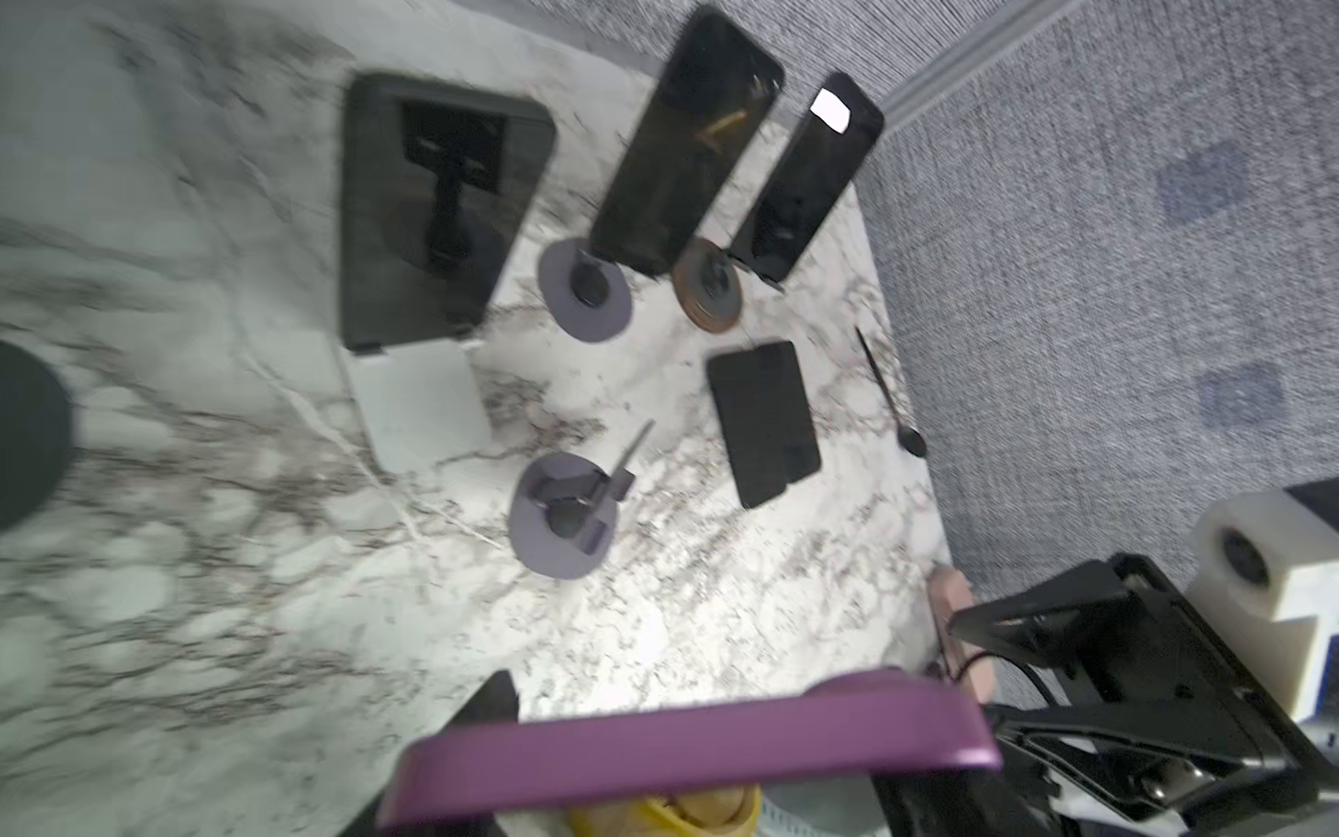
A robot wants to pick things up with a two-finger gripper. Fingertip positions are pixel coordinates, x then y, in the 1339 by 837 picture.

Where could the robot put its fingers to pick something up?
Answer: [[559, 481], [610, 525]]

